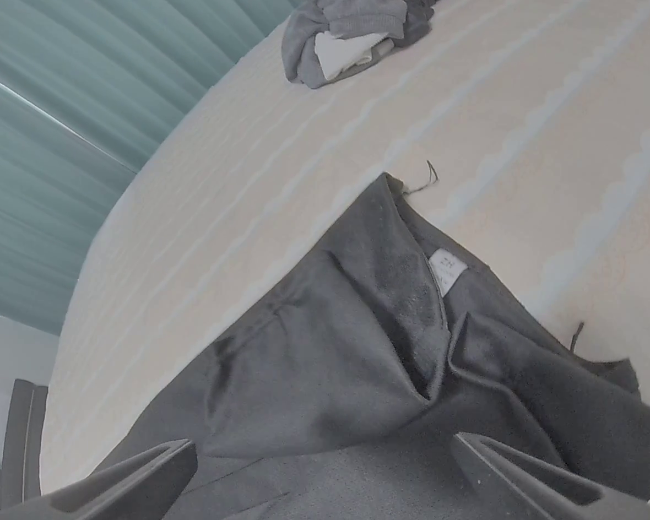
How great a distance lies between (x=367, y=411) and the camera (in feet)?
0.418

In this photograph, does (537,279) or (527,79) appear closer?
(537,279)

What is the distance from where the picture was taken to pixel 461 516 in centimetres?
8.1

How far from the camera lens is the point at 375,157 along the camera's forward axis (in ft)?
0.775

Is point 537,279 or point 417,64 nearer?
point 537,279

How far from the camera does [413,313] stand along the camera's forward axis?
0.467ft

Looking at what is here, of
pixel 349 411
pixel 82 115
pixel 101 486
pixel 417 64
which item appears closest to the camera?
pixel 101 486

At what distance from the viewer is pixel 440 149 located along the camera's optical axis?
0.661ft

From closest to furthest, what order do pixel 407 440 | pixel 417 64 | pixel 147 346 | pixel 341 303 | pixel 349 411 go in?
1. pixel 407 440
2. pixel 349 411
3. pixel 341 303
4. pixel 417 64
5. pixel 147 346

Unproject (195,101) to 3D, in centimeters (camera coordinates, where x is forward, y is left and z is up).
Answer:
(132.3, 65.5, 83.9)

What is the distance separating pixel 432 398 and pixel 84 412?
598 mm

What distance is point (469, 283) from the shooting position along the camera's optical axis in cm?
13.9

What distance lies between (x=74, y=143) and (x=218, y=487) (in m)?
1.785

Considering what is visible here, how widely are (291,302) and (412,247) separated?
0.086m

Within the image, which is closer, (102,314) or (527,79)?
(527,79)

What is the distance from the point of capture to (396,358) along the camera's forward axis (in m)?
0.129

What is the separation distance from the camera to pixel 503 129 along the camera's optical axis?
0.584 feet

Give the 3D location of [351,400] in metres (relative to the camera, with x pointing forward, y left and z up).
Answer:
(0.134, -0.014, -0.071)

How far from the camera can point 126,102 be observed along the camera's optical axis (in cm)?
117.7

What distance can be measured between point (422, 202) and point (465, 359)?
0.110 metres

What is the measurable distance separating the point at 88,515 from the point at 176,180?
0.657 meters

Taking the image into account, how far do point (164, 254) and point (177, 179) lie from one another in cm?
25.3

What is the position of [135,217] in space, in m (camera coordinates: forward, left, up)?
(0.707, 0.525, 0.130)
